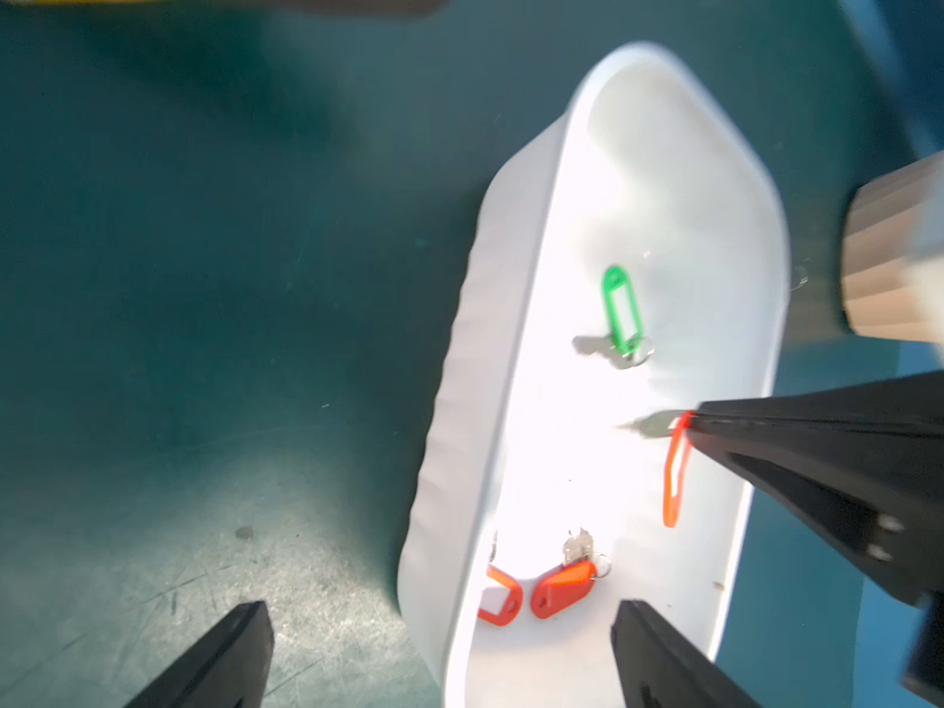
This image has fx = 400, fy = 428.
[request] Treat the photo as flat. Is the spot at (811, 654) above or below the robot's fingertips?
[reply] below
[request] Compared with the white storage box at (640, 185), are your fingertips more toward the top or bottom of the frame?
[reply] bottom
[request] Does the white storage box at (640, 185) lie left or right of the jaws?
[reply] right
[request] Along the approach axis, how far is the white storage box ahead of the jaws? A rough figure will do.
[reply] 129 millimetres
